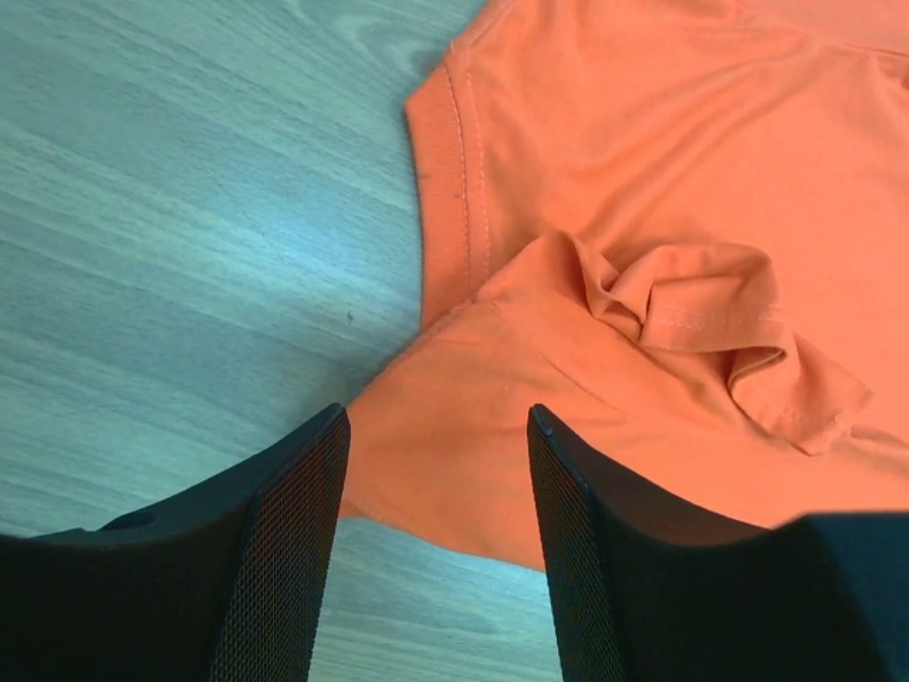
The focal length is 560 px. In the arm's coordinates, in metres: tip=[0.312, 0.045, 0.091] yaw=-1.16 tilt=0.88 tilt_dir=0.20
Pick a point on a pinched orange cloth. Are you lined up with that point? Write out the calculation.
Pinched orange cloth: at (663, 183)
Spot straight below the gripper: (399, 385)
Offset right in the picture ≈ 0.122 m
Offset up in the picture ≈ 0.088 m
Picture right, in the arm's axes = (cos(yaw), sin(yaw)) = (cos(-1.16), sin(-1.16)) = (0.399, -0.917)
Picture up, in the arm's axes = (-sin(yaw), cos(yaw)) = (0.917, 0.399)
Move = offset right * picture right + offset up * picture up = 0.122 * (0.399, -0.917) + 0.088 * (0.917, 0.399) = (0.129, -0.077) m
New position = tip + move = (0.312, 0.045) + (0.129, -0.077) = (0.441, -0.032) m
Length of the move = sqrt(0.129^2 + (-0.077)^2) = 0.150 m
Lined up (within 0.02 m)? 0.150 >= 0.02, so no
